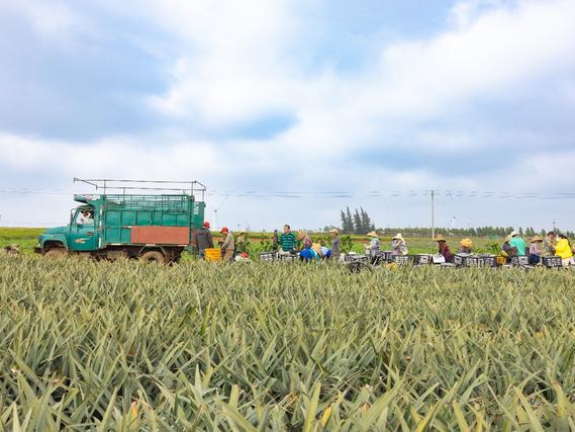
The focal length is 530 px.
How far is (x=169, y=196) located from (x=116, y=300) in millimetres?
15379

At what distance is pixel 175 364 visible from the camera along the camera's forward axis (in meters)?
3.21

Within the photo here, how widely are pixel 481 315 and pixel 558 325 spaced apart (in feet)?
1.99

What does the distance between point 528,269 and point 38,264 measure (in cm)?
931

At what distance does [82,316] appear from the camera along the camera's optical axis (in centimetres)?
391

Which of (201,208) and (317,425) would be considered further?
(201,208)

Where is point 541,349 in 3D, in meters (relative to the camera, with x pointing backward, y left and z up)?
(-3.19, -1.51, -0.79)

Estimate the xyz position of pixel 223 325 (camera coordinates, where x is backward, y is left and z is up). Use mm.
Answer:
(-3889, 465, -797)

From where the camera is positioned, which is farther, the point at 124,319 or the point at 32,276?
the point at 32,276

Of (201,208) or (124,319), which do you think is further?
(201,208)

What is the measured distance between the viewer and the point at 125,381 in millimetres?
2633

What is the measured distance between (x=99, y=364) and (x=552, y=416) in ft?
6.93

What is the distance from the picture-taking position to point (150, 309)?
4547 mm

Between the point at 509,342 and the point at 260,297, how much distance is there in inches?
117

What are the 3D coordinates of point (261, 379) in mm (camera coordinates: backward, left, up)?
(-2751, 136, -845)

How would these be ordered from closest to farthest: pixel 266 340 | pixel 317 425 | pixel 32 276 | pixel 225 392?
pixel 317 425 → pixel 225 392 → pixel 266 340 → pixel 32 276

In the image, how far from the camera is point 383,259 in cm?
1593

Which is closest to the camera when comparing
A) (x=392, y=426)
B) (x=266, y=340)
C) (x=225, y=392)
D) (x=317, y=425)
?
(x=317, y=425)

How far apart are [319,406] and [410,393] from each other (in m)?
0.53

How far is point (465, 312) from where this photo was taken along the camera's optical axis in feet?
15.2

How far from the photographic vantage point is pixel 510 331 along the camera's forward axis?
3.92 m

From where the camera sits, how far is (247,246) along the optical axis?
27.4 metres

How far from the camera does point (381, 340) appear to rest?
318 centimetres
